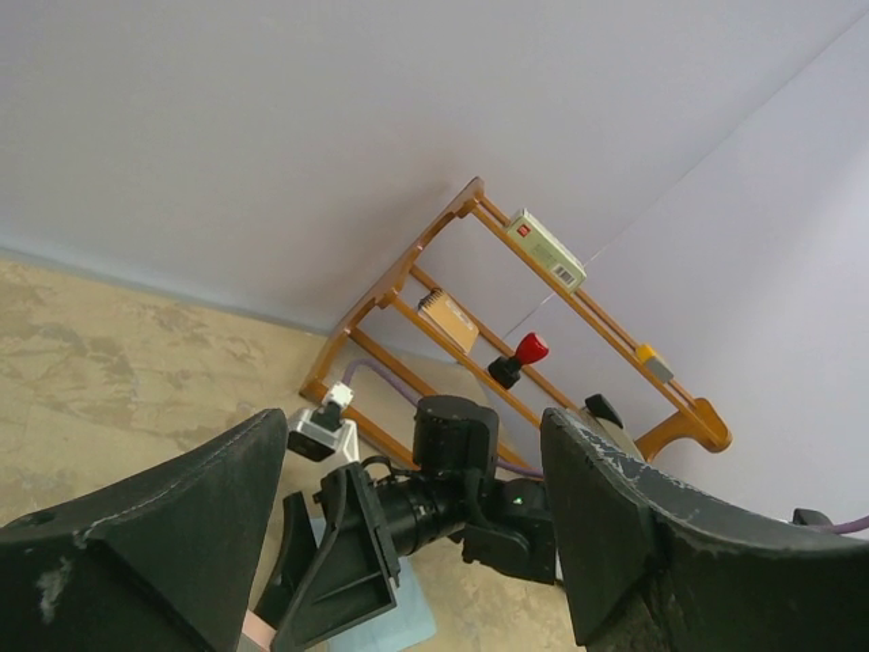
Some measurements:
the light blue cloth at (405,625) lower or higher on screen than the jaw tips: lower
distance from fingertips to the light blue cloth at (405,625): 44.9 centimetres
